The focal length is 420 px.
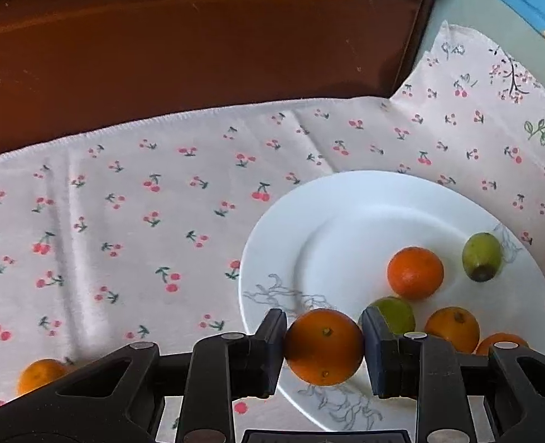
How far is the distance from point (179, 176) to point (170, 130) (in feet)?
0.174

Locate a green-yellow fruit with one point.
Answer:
[396,313]

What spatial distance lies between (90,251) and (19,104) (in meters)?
0.135

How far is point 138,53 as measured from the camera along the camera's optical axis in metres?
0.281

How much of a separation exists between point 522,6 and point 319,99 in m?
0.203

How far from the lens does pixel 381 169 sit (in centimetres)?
32.7

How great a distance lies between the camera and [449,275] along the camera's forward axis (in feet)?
0.831

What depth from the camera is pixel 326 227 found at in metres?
0.268

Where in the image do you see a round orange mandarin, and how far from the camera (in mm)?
[323, 345], 132 mm

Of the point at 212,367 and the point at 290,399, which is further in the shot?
the point at 290,399

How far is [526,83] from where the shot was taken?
0.277m

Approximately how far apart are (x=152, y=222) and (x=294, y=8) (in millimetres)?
195

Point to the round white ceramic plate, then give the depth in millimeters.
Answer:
[355, 212], 281 millimeters

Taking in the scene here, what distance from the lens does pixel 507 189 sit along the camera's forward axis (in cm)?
31.2

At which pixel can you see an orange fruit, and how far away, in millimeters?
[415,272], 225 millimeters

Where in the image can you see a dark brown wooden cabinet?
(159, 54)

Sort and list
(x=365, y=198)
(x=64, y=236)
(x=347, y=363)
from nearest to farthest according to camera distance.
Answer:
(x=347, y=363) < (x=64, y=236) < (x=365, y=198)

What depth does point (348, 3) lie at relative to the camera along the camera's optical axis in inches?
12.26

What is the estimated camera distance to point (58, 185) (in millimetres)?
272

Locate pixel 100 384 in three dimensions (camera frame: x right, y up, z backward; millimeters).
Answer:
(-40, -36, -83)

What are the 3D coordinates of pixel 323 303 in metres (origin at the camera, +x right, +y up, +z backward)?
(0.028, -0.046, -0.231)

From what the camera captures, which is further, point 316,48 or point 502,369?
point 316,48
